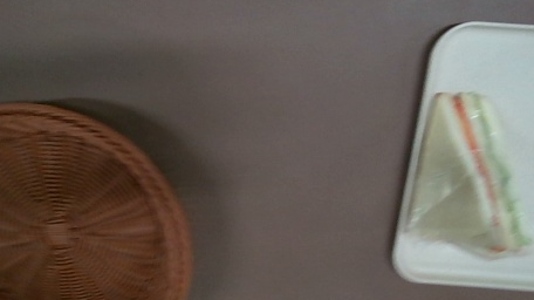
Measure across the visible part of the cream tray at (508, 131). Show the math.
True size ≈ 27.0 cm
Edges: (499, 288), (515, 25)
Size in the image = √((515 - 499)² + (288 - 25)²) = 263 px
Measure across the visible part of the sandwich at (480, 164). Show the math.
True size ≈ 14.8 cm
Edges: (465, 249), (491, 107)
Size in the image = √((491 - 465)² + (249 - 107)²) = 144 px
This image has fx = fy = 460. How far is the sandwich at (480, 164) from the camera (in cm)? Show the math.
Distance from the camera = focal length × true size / size in the image = 460 × 14.8 / 144 = 47.3 cm
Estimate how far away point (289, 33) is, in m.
0.419
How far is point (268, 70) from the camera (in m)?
0.430
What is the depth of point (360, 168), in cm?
45.4
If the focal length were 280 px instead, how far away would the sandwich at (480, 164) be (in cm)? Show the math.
Distance from the camera = focal length × true size / size in the image = 280 × 14.8 / 144 = 28.8 cm
